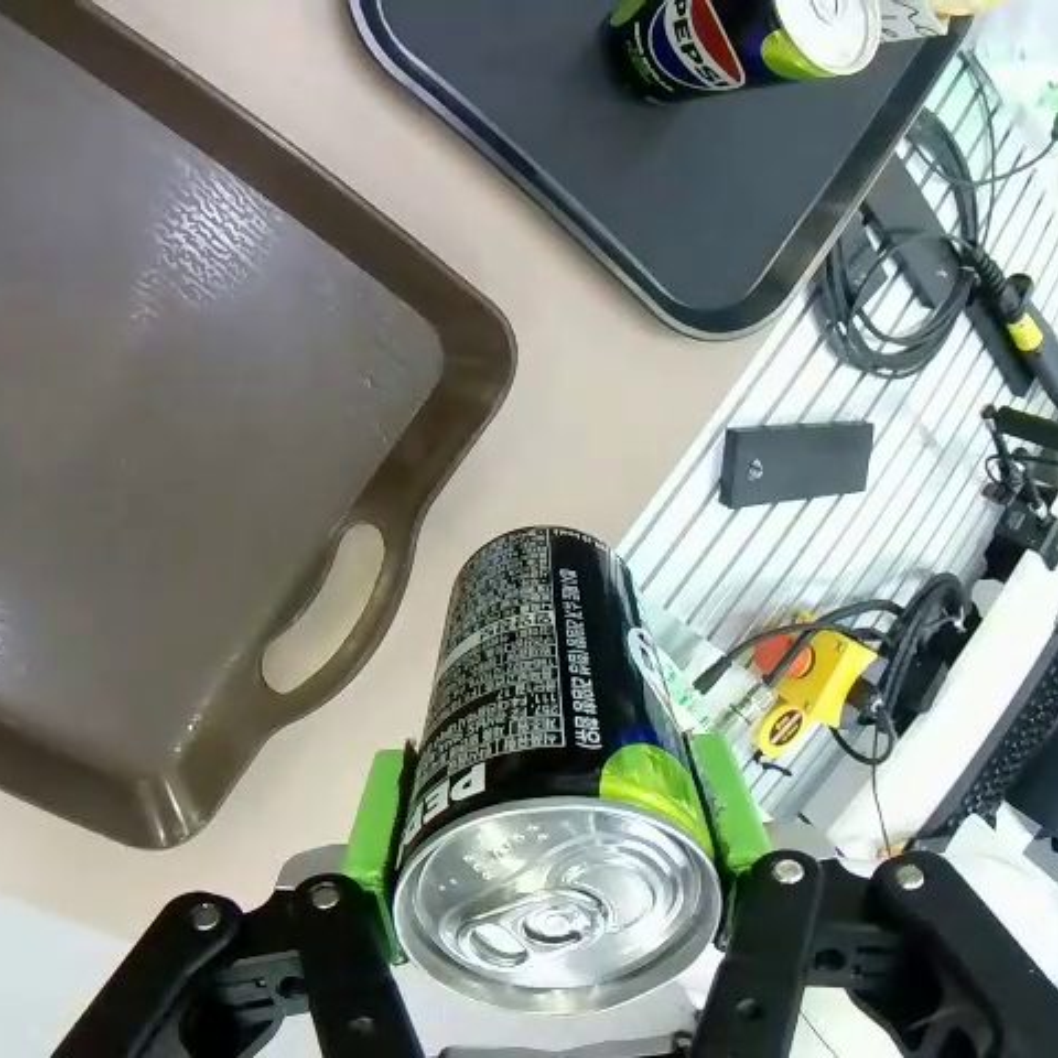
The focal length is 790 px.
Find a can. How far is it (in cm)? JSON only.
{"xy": [556, 891], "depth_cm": 11.4}
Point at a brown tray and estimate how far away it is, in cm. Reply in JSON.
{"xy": [115, 397], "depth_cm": 27.2}
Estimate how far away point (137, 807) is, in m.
0.330
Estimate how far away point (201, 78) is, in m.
0.222
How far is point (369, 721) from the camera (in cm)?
37.6
